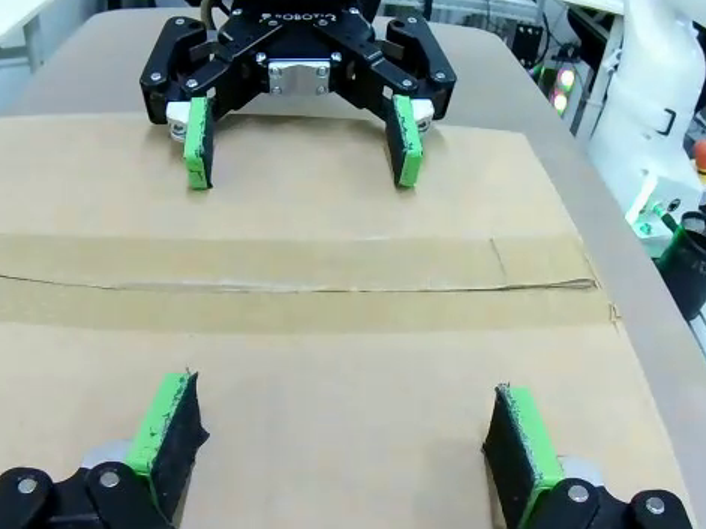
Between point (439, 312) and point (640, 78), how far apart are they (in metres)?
0.52

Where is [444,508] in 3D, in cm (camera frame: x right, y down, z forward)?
(2.5, 6.6, 13.6)

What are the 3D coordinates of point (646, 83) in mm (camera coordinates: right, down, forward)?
(343, -207, 543)

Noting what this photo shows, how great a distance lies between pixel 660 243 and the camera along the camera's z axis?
0.60 m

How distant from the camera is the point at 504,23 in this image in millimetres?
1529

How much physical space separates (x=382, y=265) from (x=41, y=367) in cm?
12.7

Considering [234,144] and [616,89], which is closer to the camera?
[234,144]

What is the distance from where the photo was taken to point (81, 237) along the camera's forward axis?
20.0cm

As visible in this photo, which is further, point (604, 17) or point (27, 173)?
point (604, 17)

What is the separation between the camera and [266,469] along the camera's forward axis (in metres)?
0.14

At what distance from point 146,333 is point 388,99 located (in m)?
0.15

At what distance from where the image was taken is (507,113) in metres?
0.55

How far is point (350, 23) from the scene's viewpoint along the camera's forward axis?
10.10 inches

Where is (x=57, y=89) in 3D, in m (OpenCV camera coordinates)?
(-0.315, -0.190, 0.503)

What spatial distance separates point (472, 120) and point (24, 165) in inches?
16.32

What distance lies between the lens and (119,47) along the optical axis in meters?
0.59

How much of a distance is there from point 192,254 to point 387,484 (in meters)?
0.11

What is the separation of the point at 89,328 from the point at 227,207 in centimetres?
7.9

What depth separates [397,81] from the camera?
0.787 ft

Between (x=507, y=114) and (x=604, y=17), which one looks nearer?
(x=507, y=114)

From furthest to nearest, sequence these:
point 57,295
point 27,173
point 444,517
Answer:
1. point 27,173
2. point 57,295
3. point 444,517

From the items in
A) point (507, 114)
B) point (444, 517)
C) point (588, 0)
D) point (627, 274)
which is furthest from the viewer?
point (588, 0)

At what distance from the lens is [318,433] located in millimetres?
151
